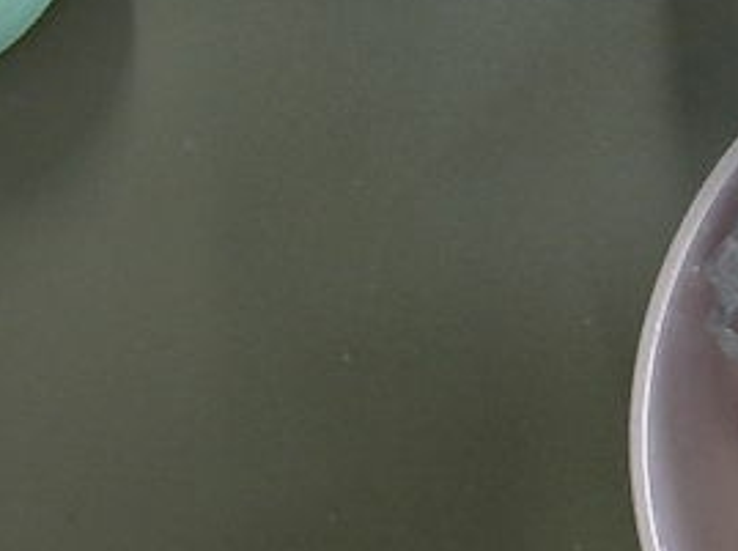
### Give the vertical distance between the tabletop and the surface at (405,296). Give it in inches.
The surface at (405,296) is 0.0 inches above the tabletop.

